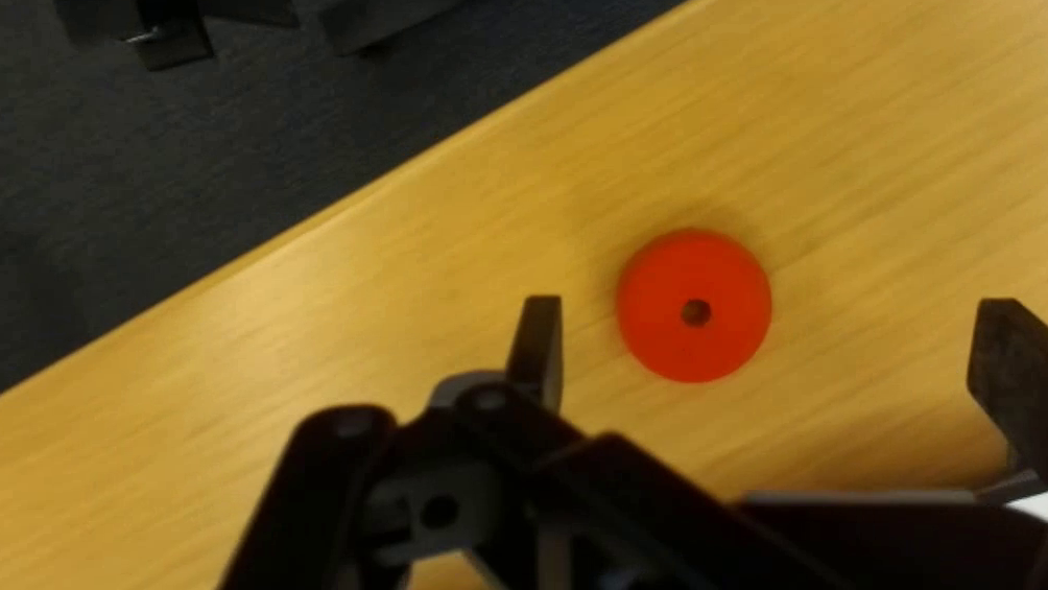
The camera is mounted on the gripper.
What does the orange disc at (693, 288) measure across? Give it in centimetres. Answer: Maybe 3.6 centimetres.
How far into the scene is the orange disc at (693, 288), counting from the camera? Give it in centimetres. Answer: 17.9 centimetres, roughly.
